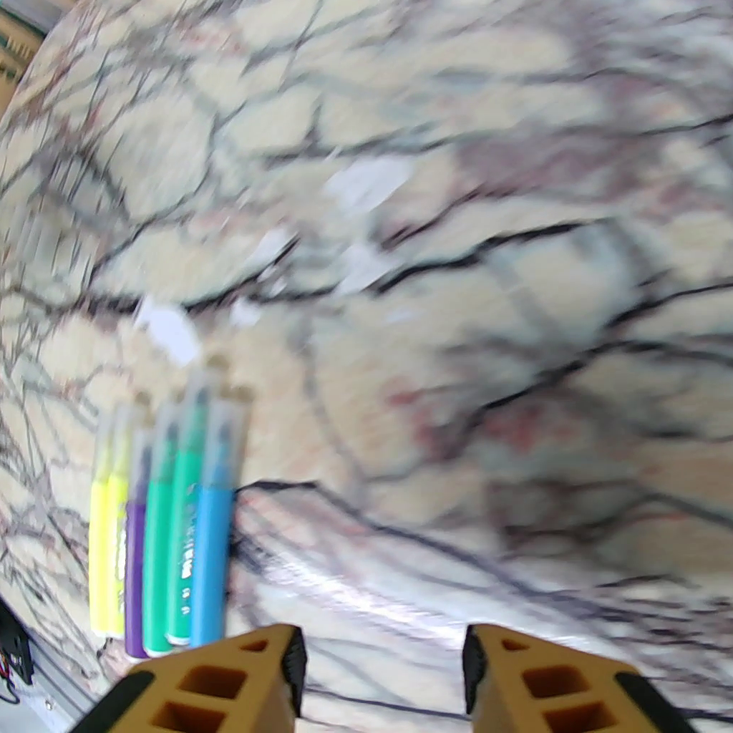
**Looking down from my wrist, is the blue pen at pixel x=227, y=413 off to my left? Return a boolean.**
True

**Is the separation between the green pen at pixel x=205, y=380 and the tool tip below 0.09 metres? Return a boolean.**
False

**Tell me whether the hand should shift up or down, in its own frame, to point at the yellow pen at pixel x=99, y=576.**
Down.

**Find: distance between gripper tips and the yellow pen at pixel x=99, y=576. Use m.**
0.200 metres.

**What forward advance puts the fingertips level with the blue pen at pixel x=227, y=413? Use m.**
0.102 metres.

